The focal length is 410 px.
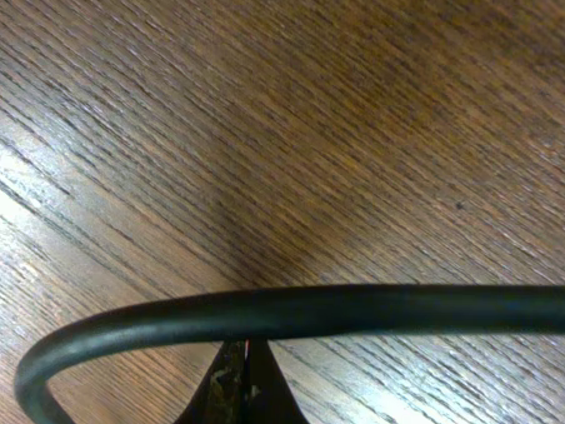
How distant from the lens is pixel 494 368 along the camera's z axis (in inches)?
3.76

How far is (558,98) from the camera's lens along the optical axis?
7.7 centimetres

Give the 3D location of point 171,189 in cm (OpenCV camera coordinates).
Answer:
(-2.7, -0.5, 9.6)

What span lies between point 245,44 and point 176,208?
4.0 cm

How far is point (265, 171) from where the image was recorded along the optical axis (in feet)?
0.30

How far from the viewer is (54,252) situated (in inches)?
4.20

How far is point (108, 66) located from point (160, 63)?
13 mm

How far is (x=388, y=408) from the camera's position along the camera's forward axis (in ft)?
0.34

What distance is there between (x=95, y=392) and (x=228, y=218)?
7.4cm

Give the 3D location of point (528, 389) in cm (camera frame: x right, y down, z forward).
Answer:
(5.6, 4.0, 9.6)

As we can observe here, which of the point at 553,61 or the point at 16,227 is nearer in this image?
the point at 553,61

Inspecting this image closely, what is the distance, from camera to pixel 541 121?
3.09 inches

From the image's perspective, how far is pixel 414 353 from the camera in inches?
3.83

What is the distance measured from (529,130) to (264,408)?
0.07 metres

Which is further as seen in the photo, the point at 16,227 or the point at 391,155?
the point at 16,227

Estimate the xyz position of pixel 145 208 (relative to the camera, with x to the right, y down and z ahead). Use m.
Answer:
(-0.034, -0.001, 0.098)

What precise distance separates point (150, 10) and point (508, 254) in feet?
0.30

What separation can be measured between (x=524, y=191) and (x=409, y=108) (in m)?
0.03

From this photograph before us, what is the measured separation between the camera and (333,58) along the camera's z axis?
0.08 metres

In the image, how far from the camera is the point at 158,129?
0.09 metres
